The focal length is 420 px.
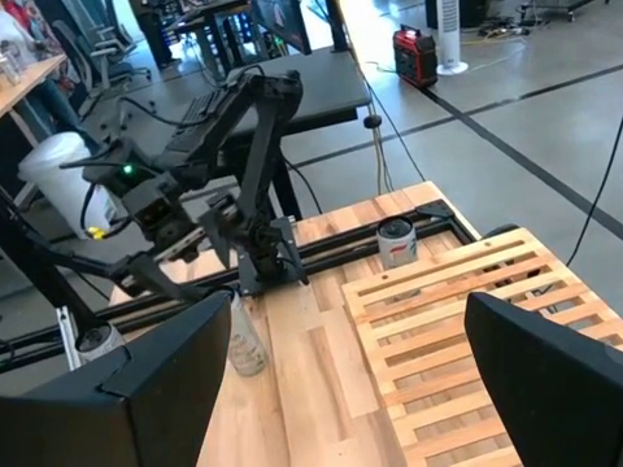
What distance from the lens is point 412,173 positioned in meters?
2.578

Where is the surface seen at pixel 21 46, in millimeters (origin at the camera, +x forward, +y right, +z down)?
(3183, -2222, -1437)

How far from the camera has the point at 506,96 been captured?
309.5 centimetres

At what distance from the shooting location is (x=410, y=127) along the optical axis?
9.999ft

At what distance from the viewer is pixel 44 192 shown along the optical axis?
8.669 ft

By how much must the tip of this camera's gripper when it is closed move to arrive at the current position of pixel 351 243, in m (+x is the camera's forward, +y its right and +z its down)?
(0.740, 0.069, 0.001)

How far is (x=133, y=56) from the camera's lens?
15.673 ft

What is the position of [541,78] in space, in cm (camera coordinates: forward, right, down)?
(318.4, 176.9, -118.9)

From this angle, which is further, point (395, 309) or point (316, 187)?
point (316, 187)

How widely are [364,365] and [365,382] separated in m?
0.028

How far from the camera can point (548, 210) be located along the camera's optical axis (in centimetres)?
203.4

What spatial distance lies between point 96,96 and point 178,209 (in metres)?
4.946

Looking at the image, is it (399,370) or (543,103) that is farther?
(543,103)

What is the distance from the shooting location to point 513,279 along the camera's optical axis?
492 millimetres

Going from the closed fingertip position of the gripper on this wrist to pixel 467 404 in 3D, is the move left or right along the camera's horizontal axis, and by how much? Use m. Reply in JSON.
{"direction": "right", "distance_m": 0.134}

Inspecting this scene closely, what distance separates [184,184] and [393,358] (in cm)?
36.2

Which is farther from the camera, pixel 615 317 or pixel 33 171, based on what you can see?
pixel 33 171

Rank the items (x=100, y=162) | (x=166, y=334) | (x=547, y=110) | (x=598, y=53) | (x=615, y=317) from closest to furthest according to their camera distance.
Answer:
(x=166, y=334) → (x=615, y=317) → (x=100, y=162) → (x=547, y=110) → (x=598, y=53)

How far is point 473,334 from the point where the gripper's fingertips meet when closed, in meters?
0.030

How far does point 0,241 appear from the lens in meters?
0.643

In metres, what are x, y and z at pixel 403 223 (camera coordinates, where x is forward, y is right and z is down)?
(0.635, 0.139, -0.014)

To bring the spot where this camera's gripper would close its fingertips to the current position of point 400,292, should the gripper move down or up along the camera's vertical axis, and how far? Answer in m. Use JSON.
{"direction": "down", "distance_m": 0.053}

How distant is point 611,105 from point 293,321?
2.925m

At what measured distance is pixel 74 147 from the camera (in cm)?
263.0

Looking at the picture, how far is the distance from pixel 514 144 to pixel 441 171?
0.507 meters

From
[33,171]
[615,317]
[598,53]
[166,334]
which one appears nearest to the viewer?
[166,334]
